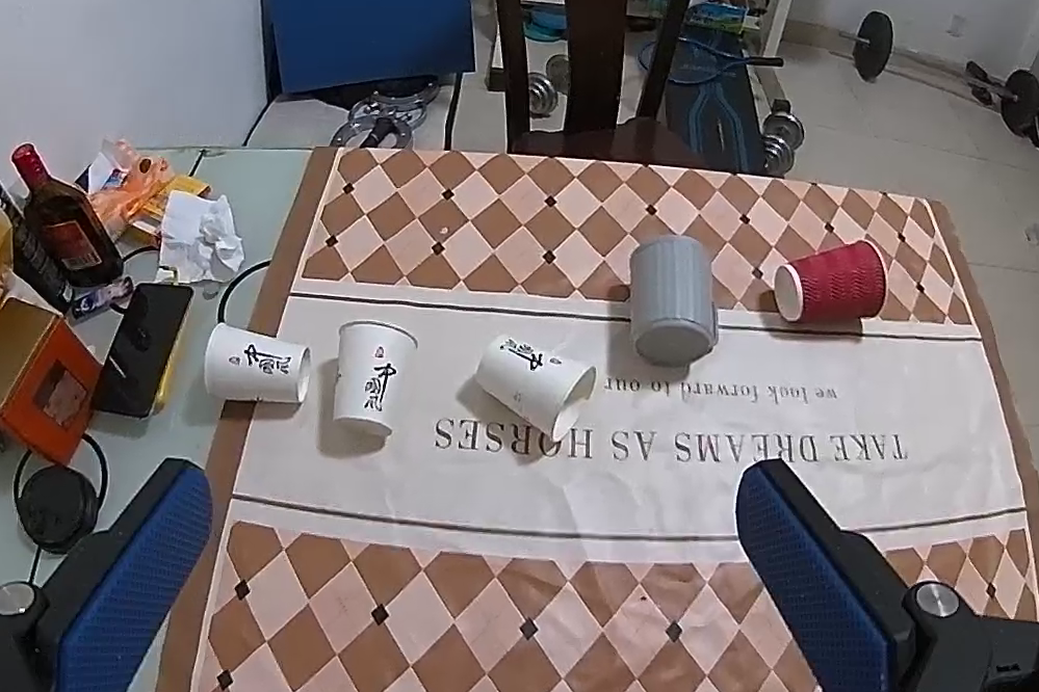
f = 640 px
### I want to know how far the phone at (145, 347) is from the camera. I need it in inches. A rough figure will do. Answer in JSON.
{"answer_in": 23}

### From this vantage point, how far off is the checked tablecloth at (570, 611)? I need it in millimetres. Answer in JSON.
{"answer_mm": 459}

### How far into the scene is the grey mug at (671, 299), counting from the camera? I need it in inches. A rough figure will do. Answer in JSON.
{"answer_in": 22}

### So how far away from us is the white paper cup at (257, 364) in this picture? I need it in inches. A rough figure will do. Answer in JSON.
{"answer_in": 21}

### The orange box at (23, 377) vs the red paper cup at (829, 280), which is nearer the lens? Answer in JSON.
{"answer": "orange box"}

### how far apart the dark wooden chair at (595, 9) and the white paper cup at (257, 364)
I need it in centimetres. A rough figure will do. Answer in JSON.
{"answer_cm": 93}

